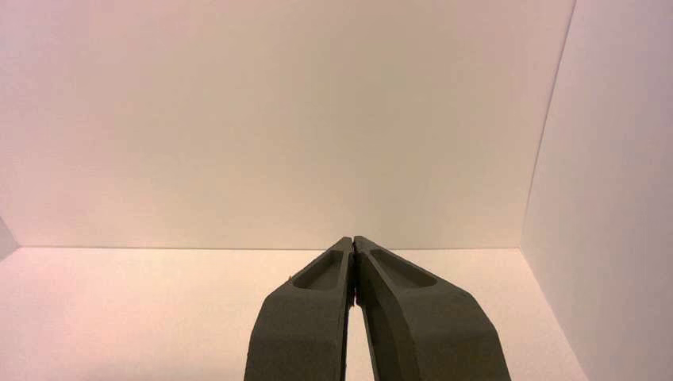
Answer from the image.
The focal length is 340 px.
Tell me if the spot at [568, 34] is farther away than the spot at [88, 168]. No.
What's the spatial distance between the spot at [88, 168] and the spot at [578, 318]? I need it in cm. Use a full sentence. Going straight from the spot at [88, 168] to the spot at [578, 318] covers 88.2cm.
how much further back is the spot at [578, 318] compared to the spot at [632, 249]
I need it in cm. Use a full sentence. The range offset of the spot at [578, 318] beyond the spot at [632, 249] is 8.7cm.
From the camera, how far is the spot at [526, 42]? I need it in cm. Use a full sentence. From the viewpoint of this photo, the spot at [526, 42] is 48.1cm away.
What's the z-distance of the spot at [41, 162] from the camera? I need it in cm. Use a full sentence. The distance between the lens and the spot at [41, 162] is 66.8cm.
Find the distance between the spot at [275, 51] and the camera. I need it in cm. Use a full sentence. In this image, the depth of the spot at [275, 51] is roughly 51.2cm.
How much distance lies between the spot at [275, 51] and the spot at [526, 42], point to point? I need it in cm. Use a full sentence. The distance separating the spot at [275, 51] and the spot at [526, 42] is roughly 36.7cm.
Estimate the real-world distance between the spot at [41, 162] and the spot at [568, 34]. I need it in cm. Use a full sentence. The spot at [41, 162] and the spot at [568, 34] are 95.2cm apart.
